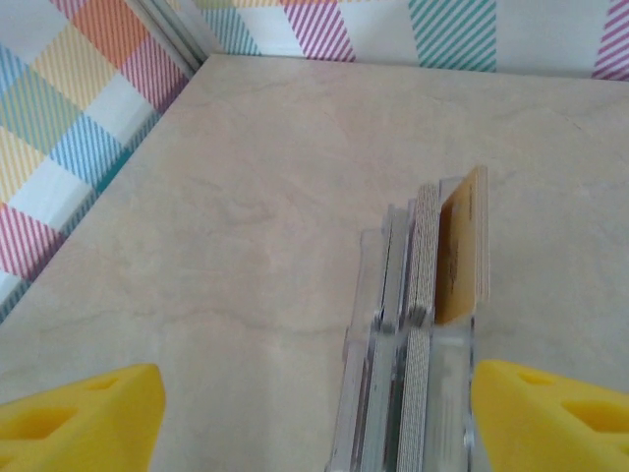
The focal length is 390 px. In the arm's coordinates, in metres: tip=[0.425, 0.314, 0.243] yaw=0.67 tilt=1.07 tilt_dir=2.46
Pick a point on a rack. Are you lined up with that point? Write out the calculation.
Rack: pixel (393, 393)
Where the gripper would land if it went straight down: (408, 433)
Offset right in the picture ~ -0.011 m
Offset up in the picture ~ 0.024 m
Picture right, in the arm's axes = (cos(yaw), sin(yaw)) = (cos(0.67), sin(0.67)) = (0.784, 0.621)
Picture up, in the arm's axes = (-sin(yaw), cos(yaw)) = (-0.621, 0.784)
Move = offset right * picture right + offset up * picture up = -0.011 * (0.784, 0.621) + 0.024 * (-0.621, 0.784) = (-0.024, 0.012) m
Target = tip + move = (0.425, 0.314) + (-0.024, 0.012) = (0.401, 0.326) m
Distance to move = sqrt((-0.024)**2 + 0.012**2) = 0.027 m
Lined up (within 0.02 m)? 0.027 >= 0.02, so no
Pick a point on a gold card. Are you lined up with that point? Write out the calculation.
Gold card: pixel (460, 258)
Where the gripper would land if it went straight down: (408, 433)
Offset right in the picture ~ 0.043 m
Offset up in the picture ~ 0.090 m
Picture right, in the arm's axes = (cos(yaw), sin(yaw)) = (cos(0.67), sin(0.67)) = (0.784, 0.621)
Picture up, in the arm's axes = (-sin(yaw), cos(yaw)) = (-0.621, 0.784)
Move = offset right * picture right + offset up * picture up = 0.043 * (0.784, 0.621) + 0.090 * (-0.621, 0.784) = (-0.022, 0.097) m
Target = tip + move = (0.425, 0.314) + (-0.022, 0.097) = (0.403, 0.411) m
Distance to move = sqrt((-0.022)**2 + 0.097**2) = 0.099 m
Lined up (within 0.02 m)? 0.099 >= 0.02, so no
